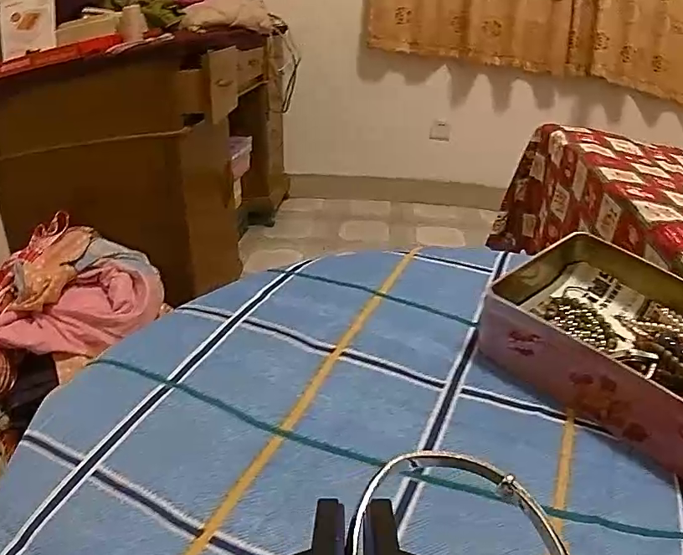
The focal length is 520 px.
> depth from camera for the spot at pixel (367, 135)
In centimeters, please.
222.2
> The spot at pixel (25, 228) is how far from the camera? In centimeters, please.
120.2
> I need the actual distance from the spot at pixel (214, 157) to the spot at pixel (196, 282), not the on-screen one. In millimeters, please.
325
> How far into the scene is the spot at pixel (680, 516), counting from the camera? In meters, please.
0.217
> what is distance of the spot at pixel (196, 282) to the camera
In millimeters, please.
1267
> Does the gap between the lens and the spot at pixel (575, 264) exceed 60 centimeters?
no
